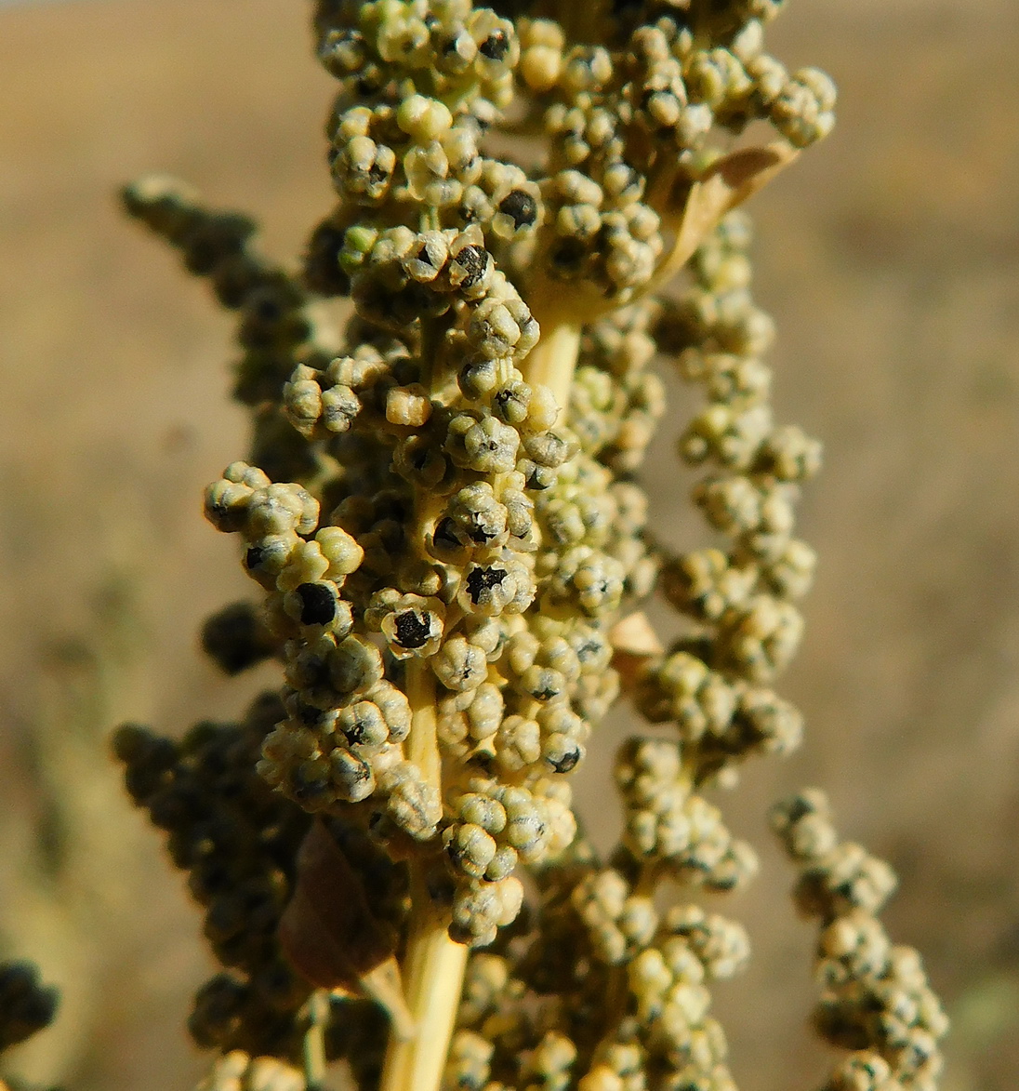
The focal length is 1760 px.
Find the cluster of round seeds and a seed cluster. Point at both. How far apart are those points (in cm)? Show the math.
Cluster of round seeds: at (742, 514), depth: about 5.9 cm
Seed cluster: at (241, 874), depth: about 5.7 cm
Gap in the image plane: about 2.0 cm
Depth gap = 5.9 - 5.7 = 0.2 cm
Straight-line distance = sqrt(gap in the image plane^2 + depth gap^2) = sqrt(2.0^2 + 0.2^2) = 2.0 cm
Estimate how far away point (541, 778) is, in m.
0.051
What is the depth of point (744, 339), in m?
0.061
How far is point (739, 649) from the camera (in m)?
0.059
